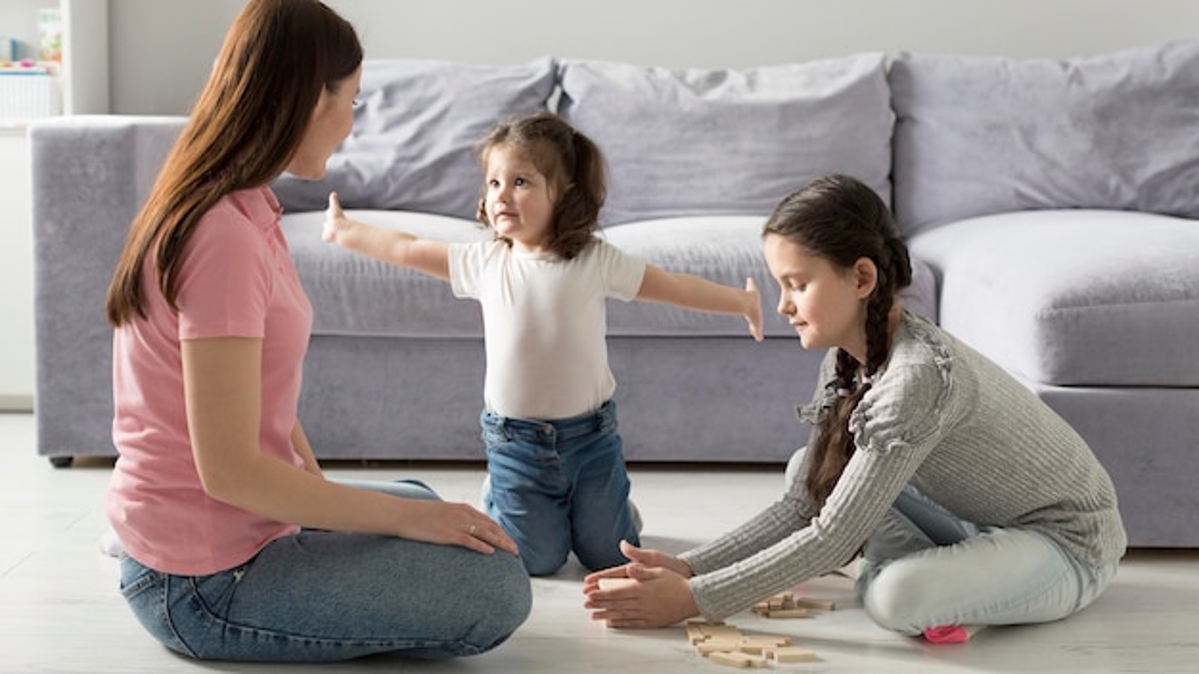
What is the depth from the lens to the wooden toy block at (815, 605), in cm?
229.3
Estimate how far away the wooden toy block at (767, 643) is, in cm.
208.4
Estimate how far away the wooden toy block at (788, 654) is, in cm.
205.9
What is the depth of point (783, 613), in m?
2.244
